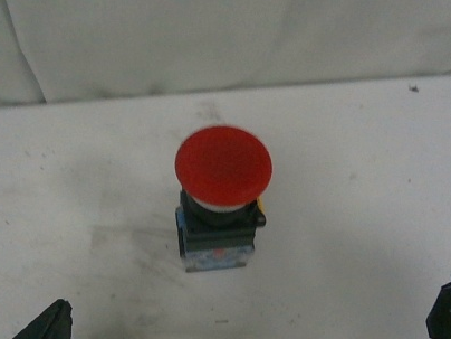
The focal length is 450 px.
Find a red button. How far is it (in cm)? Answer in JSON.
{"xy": [223, 165], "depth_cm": 17.3}
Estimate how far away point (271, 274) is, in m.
0.229
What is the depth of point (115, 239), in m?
0.235
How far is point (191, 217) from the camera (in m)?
0.196
